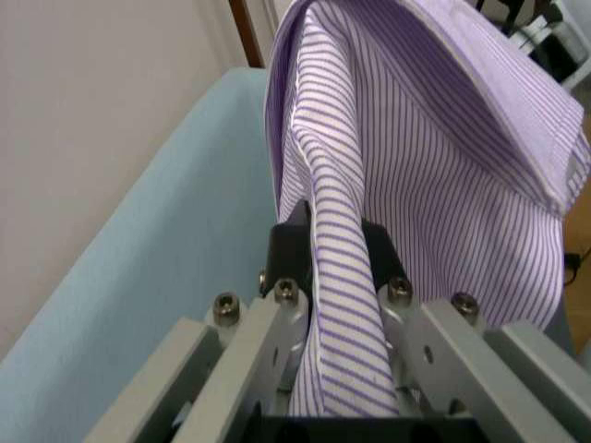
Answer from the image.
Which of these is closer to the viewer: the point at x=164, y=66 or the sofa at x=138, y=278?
The sofa at x=138, y=278.
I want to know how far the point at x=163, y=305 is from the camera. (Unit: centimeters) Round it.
55 centimetres.
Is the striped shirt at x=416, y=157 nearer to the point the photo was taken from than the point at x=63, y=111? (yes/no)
Yes.
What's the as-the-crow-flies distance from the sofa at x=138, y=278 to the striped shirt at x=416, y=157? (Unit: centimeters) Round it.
50 centimetres.
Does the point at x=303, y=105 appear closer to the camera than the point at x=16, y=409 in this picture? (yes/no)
Yes.
